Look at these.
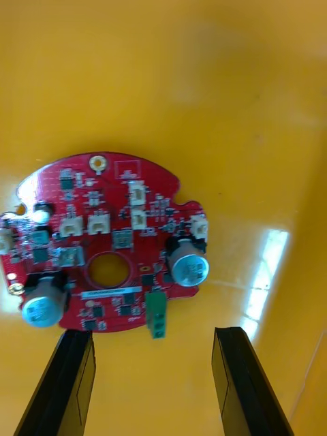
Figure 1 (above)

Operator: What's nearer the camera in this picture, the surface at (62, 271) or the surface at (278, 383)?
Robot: surface at (62, 271)
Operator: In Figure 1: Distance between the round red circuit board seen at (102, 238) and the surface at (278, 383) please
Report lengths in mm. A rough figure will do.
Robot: 144
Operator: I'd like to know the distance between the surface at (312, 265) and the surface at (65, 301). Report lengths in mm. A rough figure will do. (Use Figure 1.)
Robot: 130
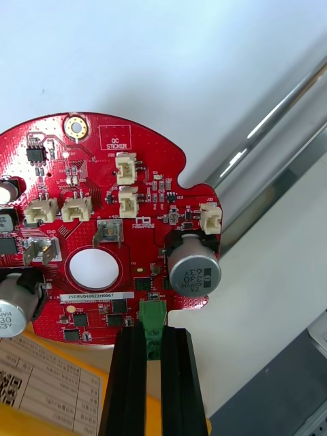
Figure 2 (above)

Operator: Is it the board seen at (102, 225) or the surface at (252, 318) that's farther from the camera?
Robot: surface at (252, 318)
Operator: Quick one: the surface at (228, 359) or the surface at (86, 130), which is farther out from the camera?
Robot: surface at (228, 359)
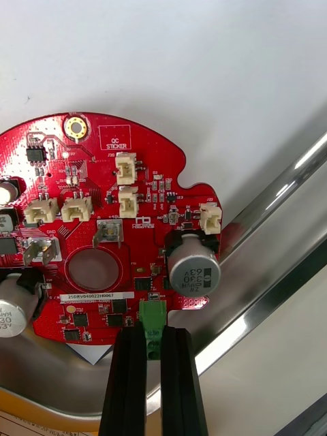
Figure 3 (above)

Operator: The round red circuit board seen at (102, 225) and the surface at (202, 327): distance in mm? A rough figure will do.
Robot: 59
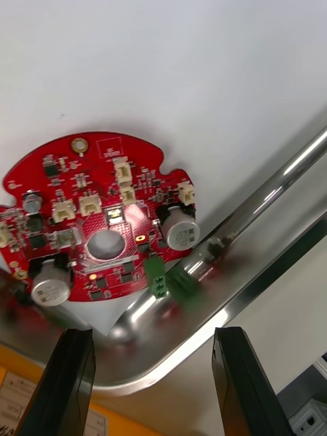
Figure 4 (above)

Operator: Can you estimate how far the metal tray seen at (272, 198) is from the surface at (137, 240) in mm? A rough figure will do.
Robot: 72
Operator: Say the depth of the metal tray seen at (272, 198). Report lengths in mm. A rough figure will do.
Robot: 137
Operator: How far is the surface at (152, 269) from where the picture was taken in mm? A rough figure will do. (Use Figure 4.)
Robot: 133
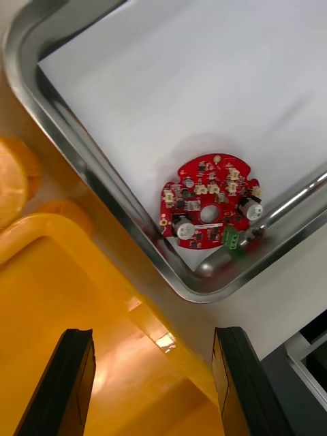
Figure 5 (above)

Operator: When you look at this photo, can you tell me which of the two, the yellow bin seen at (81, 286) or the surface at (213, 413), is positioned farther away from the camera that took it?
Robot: surface at (213, 413)
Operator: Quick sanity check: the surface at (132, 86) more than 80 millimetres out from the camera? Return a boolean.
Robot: true
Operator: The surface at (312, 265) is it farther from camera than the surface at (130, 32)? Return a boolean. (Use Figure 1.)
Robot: true
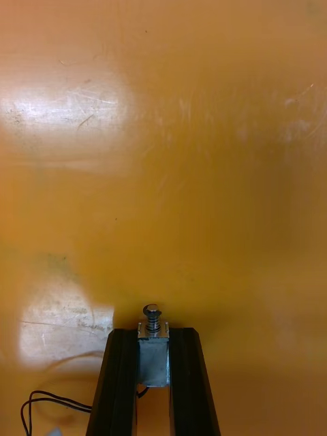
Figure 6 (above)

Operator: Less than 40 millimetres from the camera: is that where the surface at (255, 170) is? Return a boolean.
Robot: false
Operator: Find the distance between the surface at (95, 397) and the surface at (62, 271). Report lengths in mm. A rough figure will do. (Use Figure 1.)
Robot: 83
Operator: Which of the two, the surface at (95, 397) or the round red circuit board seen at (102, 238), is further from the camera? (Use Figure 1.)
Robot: surface at (95, 397)
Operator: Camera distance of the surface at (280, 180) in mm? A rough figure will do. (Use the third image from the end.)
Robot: 139
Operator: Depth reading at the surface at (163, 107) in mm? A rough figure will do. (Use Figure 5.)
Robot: 213
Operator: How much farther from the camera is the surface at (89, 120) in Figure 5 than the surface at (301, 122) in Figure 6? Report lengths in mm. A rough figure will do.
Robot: 125
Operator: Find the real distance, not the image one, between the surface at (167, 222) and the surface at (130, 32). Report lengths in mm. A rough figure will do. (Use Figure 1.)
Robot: 82
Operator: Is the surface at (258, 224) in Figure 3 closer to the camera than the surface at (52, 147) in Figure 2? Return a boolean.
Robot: false
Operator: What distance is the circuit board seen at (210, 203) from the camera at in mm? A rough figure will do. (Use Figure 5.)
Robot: 232
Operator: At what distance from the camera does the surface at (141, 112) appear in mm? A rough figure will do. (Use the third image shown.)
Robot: 101
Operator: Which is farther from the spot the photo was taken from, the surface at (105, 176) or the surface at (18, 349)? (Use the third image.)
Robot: surface at (18, 349)
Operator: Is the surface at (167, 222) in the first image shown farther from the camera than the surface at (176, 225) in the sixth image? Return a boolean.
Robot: true
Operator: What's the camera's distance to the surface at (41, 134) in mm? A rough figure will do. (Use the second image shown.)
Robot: 82
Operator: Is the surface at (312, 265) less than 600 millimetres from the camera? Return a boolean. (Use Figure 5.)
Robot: true
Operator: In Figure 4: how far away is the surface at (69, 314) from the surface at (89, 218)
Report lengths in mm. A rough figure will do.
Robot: 61
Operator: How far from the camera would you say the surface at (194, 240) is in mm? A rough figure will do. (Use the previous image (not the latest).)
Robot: 246
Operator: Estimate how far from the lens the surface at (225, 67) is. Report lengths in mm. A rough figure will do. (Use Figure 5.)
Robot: 214
